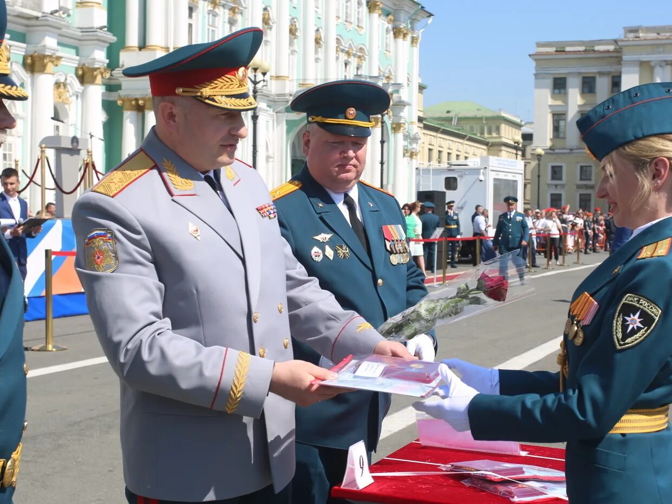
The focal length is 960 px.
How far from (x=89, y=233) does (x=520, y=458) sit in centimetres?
175

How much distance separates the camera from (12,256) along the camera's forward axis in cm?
243

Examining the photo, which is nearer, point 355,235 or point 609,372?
point 609,372

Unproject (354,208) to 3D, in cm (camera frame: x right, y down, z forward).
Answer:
(8, -19, 426)

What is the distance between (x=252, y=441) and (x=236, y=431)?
0.07 metres

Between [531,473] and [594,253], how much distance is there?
4421 centimetres

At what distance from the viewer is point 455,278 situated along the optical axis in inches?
141

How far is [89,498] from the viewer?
5811 mm

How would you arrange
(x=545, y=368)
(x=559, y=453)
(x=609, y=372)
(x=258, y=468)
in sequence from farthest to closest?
(x=545, y=368)
(x=559, y=453)
(x=258, y=468)
(x=609, y=372)

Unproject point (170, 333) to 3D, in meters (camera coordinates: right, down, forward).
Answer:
(-0.45, 0.22, 2.63)

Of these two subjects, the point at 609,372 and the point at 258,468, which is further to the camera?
the point at 258,468

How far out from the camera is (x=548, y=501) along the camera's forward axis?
9.47 feet

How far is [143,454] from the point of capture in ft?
9.12

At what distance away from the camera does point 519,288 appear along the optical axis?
3.70 metres

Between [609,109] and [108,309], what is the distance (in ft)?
4.92

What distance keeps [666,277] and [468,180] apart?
3422 centimetres

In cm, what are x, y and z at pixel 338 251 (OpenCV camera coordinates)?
(1, 0, 401)

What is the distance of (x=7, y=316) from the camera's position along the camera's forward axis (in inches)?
90.3

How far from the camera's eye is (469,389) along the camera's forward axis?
9.19 feet

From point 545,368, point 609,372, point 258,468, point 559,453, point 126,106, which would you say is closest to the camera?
point 609,372

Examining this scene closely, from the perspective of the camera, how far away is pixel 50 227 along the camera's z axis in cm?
1470

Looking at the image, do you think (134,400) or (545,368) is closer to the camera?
(134,400)

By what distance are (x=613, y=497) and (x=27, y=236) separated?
10.8m
